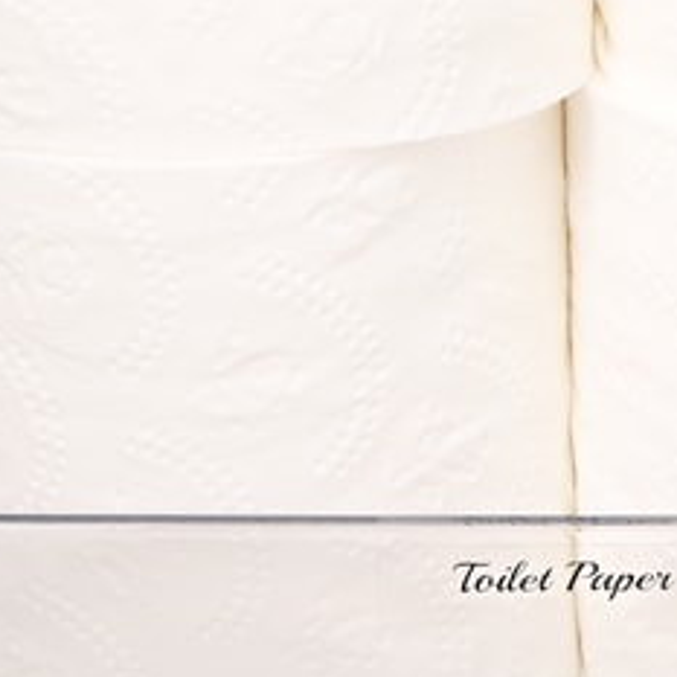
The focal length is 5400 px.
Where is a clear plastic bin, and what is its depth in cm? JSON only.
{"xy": [565, 585], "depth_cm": 78.7}
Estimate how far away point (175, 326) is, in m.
0.759
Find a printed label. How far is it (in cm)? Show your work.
Position in the image: (553, 576)
Edges: (451, 573), (669, 579)
Size in pixels = sqrt((669 - 451)^2 + (579 - 573)^2) = 218 px
Actual size ≈ 3.1 cm
Depth = focal length * actual size / size in pixels = 5400 * 3.1 / 218 = 76.8 cm
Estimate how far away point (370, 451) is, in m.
0.774
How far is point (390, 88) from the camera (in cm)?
74.8
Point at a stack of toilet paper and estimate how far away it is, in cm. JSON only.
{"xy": [489, 108], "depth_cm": 75.7}
